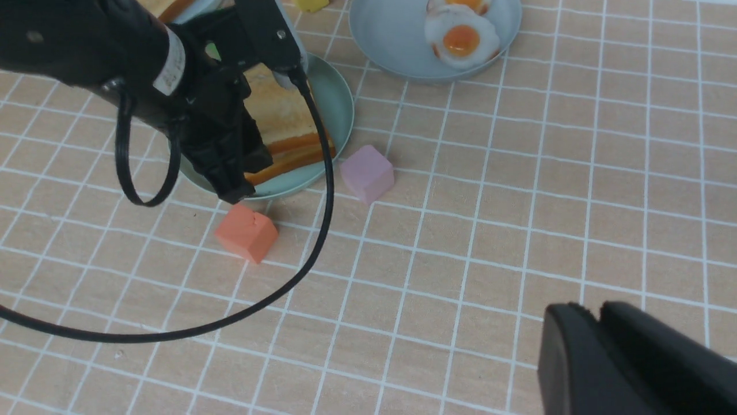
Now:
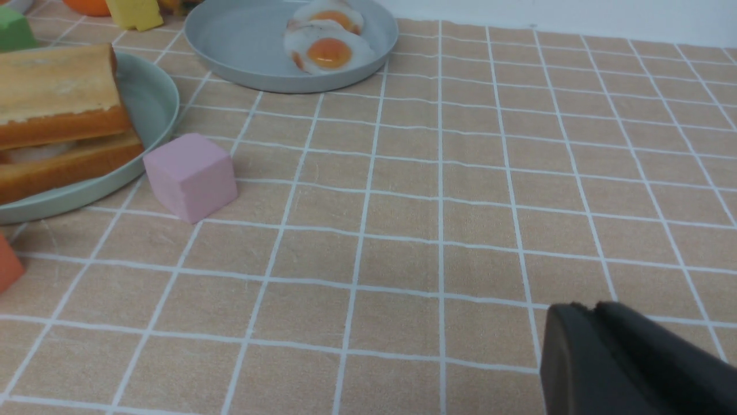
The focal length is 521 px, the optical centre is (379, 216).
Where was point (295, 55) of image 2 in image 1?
[433, 45]
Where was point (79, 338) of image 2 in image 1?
[315, 280]
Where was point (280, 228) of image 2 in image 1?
[422, 211]
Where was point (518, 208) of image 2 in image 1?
[592, 203]
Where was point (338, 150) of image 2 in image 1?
[463, 143]
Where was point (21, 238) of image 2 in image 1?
[271, 211]
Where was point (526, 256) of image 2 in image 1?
[589, 244]
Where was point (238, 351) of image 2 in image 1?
[400, 296]
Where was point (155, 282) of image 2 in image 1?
[351, 247]
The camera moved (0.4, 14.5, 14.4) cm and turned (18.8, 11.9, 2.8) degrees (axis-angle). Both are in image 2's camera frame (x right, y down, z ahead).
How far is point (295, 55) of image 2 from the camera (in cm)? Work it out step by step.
Match in image 1: (433, 45)
Lens distortion: small
Without the rotation = (433, 45) rotated by (-18.8, -11.9, -2.8) degrees = (320, 222)
Shift in y = 222 - 55 = 167 px
Pixels from centre = 222 - 216 = 6 px
Depth = (focal length × move down - pixels from centre × move ahead) / shift = (521 × 14.5 - 6 × 14.4) / 167 = (7554.5 - 86.4) / 167 = 7468.1 / 167 = 44.7 cm
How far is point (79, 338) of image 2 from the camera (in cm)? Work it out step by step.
Match in image 1: (315, 280)
Lens distortion: small
Without the rotation = (315, 280) rotated by (-18.8, -11.9, -2.8) degrees = (195, 484)
Shift in y = 484 - 338 = 146 px
Pixels from centre = 484 - 216 = 268 px
Depth = (focal length × move down - pixels from centre × move ahead) / shift = (521 × 14.5 - 268 × 14.4) / 146 = (7554.5 - 3859.2) / 146 = 3695.3 / 146 = 25.3 cm
